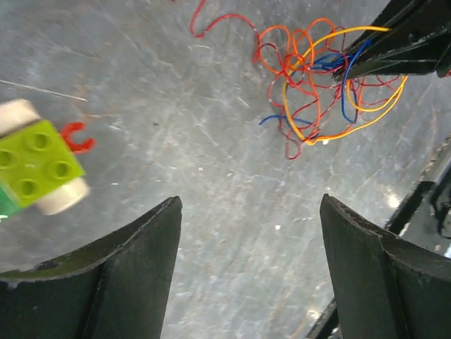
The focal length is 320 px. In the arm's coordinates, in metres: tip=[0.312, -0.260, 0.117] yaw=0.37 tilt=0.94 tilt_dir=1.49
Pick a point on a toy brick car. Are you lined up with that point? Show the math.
Toy brick car: at (20, 172)
Spot straight below the gripper: (181, 182)
Offset right in the image ≈ -0.094 m
Offset up in the image ≈ 0.016 m
Image right, in the arm's axes = (cos(yaw), sin(yaw)) = (cos(0.37), sin(0.37)) = (0.932, 0.362)
Image up, in the arm's axes = (-sin(yaw), cos(yaw)) = (-0.362, 0.932)
Move = offset right × image right + offset up × image up = -0.094 × (0.932, 0.362) + 0.016 × (-0.362, 0.932) = (-0.093, -0.019) m
Target = tip + move = (0.312, -0.260) + (-0.093, -0.019) = (0.219, -0.279) m
Length of the move = √((-0.093)² + (-0.019)²) = 0.095 m
Lined up (within 0.02 m)? 0.095 ≥ 0.02, so no
